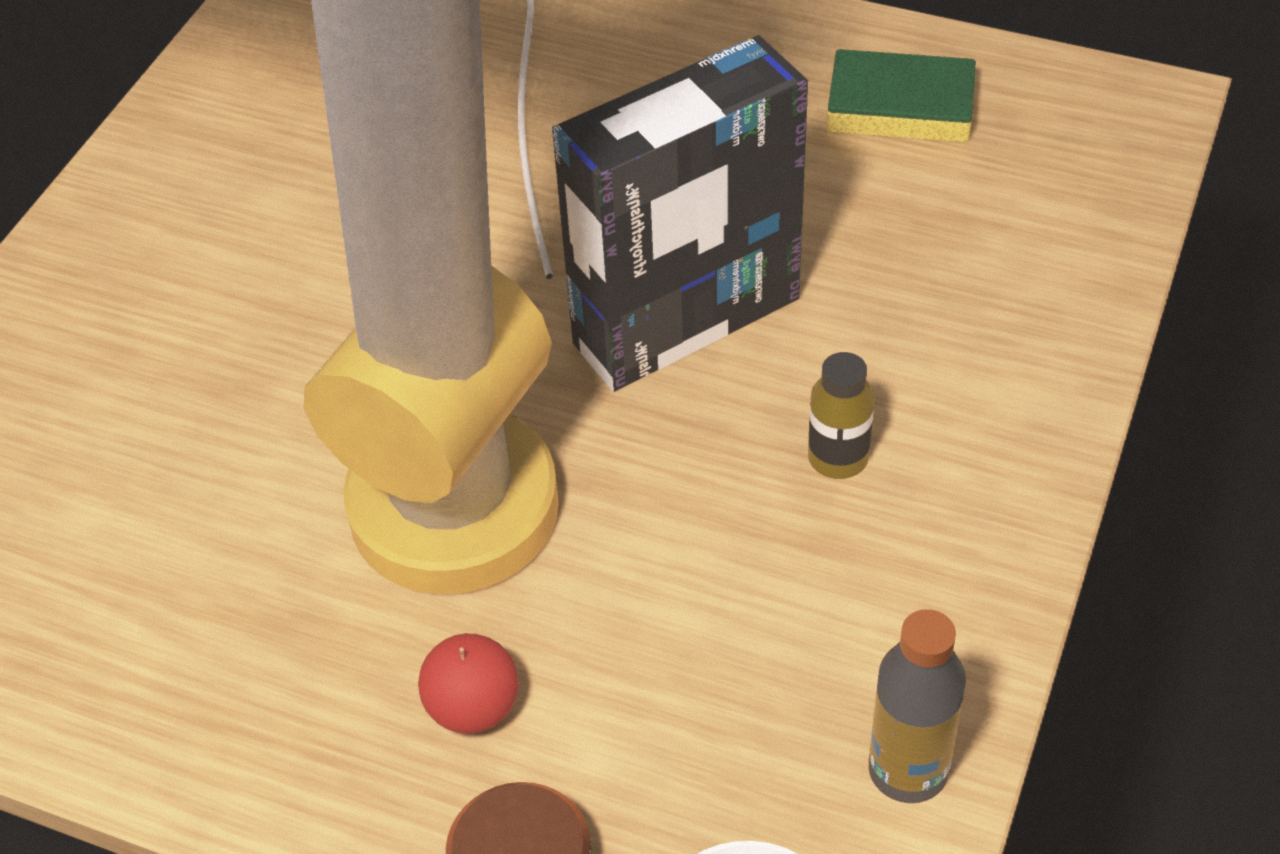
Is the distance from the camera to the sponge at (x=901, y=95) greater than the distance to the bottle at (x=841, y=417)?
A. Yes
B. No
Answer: A. Yes
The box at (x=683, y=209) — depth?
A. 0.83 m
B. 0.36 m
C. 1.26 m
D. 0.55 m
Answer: C. 1.26 m
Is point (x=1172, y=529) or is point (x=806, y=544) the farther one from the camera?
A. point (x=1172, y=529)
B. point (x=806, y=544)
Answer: A. point (x=1172, y=529)
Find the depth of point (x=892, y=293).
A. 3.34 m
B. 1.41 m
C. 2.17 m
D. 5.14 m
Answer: B. 1.41 m
